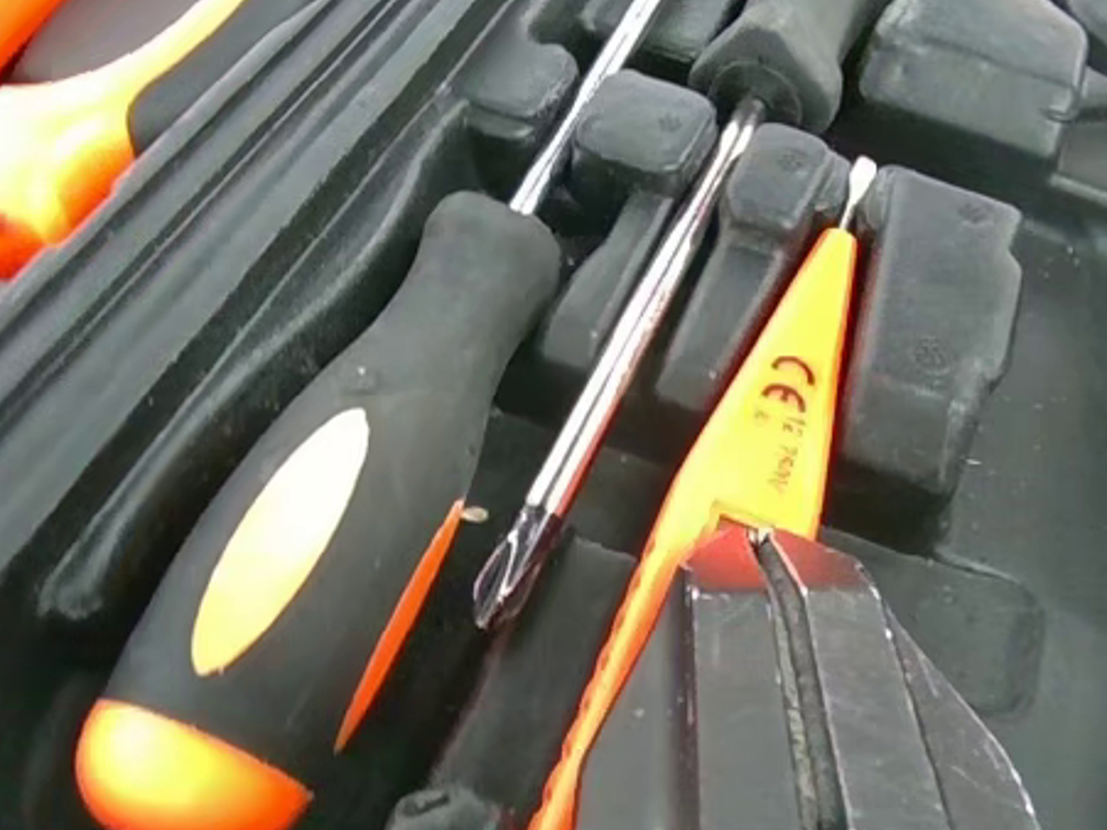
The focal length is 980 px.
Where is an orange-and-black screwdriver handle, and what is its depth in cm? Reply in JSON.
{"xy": [268, 637], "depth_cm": 8.9}
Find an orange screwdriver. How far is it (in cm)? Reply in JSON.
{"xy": [754, 475], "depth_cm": 10.9}
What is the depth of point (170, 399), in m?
0.101
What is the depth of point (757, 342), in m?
0.121
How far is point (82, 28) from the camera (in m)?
0.137
